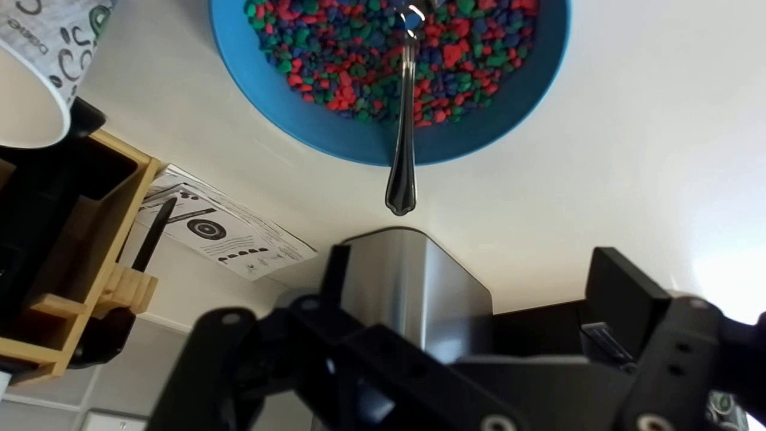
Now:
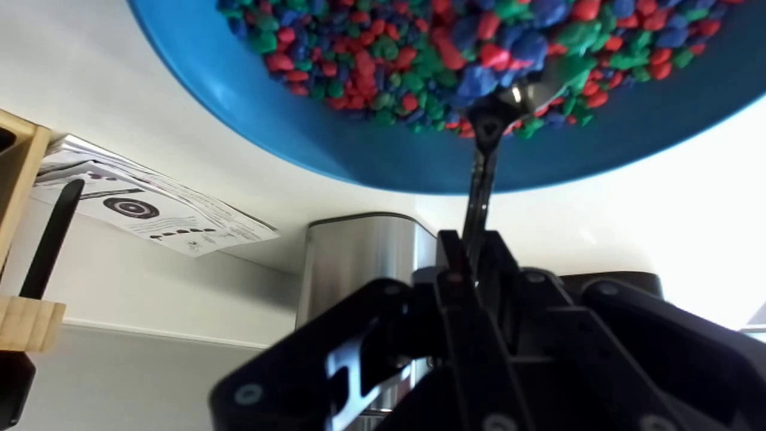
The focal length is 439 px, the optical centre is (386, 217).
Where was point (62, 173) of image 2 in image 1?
[162, 194]
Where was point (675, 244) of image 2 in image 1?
[663, 251]
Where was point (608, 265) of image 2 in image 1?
hidden
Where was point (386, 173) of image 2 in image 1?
[367, 152]
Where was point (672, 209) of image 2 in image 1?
[637, 208]
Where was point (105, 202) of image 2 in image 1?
[188, 224]
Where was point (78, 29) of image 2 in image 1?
[185, 82]
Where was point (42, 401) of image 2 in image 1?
[130, 380]
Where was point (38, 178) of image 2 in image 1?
[145, 199]
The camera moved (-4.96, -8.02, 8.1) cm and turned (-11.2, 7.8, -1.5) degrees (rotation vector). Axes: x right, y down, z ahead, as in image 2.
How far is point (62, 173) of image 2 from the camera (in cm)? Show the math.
Same point in image 1: (162, 194)
Lens distortion: small
Corrected for the turn = (162, 194) rotated by (11.2, -7.8, 1.5) degrees = (73, 92)
Shift in y = 92 - 173 = -81 px
Pixels from centre = 92 - 217 = -125 px
Depth = (focal length * move down - pixels from centre * move ahead) / shift = (439 * (-8.02) - (-125) * 8.1) / (-81) = (-3520.78 - (-1012.5)) / (-81) = -2508.28 / (-81) = 31.0 cm
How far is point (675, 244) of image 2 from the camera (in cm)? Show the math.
Same point in image 1: (663, 251)
Lens distortion: small
Corrected for the turn = (663, 251) rotated by (11.2, -7.8, 1.5) degrees = (586, 171)
Shift in x = 586 - 675 = -89 px
Pixels from centre = 586 - 386 = 200 px
Depth = (focal length * move right - pixels from centre * move ahead) / shift = (439 * (-4.96) - 200 * 8.1) / (-89) = (-2177.44 - 1620) / (-89) = -3797.44 / (-89) = 42.7 cm
